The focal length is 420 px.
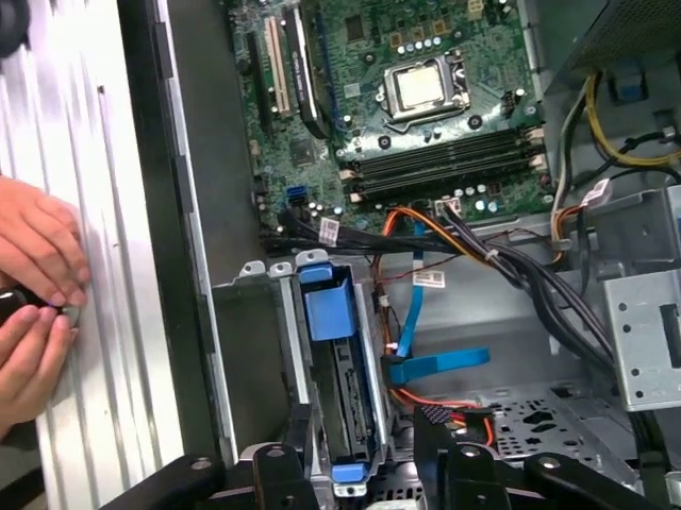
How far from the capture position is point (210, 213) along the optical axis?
0.807ft

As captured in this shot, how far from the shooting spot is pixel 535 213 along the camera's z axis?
342 mm

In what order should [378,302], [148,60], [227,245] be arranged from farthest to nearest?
[378,302]
[227,245]
[148,60]

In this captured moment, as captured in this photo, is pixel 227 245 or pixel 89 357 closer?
pixel 227 245

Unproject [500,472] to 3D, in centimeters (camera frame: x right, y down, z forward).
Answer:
(4.2, 5.4, 10.7)

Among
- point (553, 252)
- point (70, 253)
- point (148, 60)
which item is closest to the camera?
point (148, 60)

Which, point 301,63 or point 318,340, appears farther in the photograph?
point 301,63

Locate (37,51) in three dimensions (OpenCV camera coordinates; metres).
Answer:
(-0.326, -0.228, 0.452)

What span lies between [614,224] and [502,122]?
0.138m

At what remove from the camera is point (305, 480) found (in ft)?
0.312

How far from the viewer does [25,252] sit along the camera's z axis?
15.73 inches

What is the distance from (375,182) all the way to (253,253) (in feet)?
0.380

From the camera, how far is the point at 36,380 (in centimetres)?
39.3

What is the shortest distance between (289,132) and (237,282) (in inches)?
7.47

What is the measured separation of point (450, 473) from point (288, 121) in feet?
1.098

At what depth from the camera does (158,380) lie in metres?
0.419

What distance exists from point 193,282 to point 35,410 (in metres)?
0.331

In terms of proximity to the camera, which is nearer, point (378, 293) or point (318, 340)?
point (318, 340)

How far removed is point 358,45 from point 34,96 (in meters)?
0.358

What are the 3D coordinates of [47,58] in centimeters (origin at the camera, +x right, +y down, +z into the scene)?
(-31.4, -21.9, 45.0)

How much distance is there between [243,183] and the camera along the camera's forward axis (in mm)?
335

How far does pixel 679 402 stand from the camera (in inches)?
7.36

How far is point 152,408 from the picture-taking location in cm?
42.0
